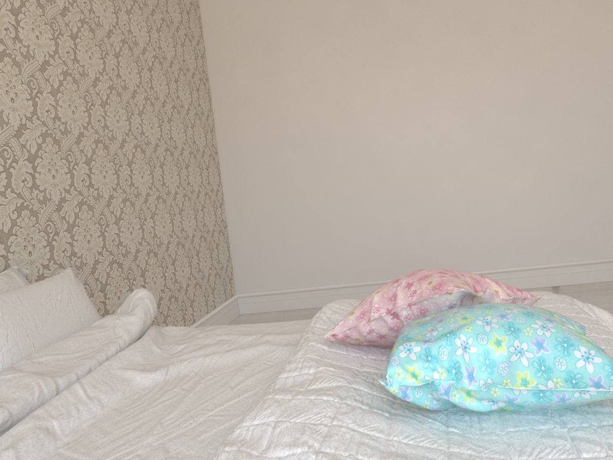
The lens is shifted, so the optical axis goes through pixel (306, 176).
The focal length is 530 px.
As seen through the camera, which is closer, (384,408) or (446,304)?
(384,408)

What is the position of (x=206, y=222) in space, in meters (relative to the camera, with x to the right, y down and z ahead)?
(-0.70, 0.32, 3.72)

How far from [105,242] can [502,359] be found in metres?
2.06

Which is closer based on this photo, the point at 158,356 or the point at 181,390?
the point at 181,390

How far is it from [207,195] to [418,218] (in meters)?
1.54

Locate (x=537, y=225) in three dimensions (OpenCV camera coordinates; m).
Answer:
(1.63, 0.34, 3.71)

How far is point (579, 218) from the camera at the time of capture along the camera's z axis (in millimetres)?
3667

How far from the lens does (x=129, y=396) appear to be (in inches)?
45.8

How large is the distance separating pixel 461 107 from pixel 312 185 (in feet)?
4.02

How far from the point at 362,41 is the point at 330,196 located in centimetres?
118

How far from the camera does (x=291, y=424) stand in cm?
75

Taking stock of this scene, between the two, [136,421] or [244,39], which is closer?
[136,421]

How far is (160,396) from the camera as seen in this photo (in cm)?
114

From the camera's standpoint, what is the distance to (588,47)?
3.66 metres

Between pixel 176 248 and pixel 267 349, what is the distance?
196 centimetres

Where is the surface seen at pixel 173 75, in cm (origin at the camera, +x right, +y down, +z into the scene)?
(-88, -67, 349)

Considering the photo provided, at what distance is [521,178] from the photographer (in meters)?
3.74

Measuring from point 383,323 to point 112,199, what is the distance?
183cm

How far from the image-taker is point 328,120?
13.1ft

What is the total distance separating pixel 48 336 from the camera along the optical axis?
1.47m

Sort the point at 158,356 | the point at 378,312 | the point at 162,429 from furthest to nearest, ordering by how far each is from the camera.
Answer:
the point at 158,356, the point at 378,312, the point at 162,429

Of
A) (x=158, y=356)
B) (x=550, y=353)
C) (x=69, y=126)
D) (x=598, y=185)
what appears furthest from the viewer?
(x=598, y=185)

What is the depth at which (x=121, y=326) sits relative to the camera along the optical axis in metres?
1.51
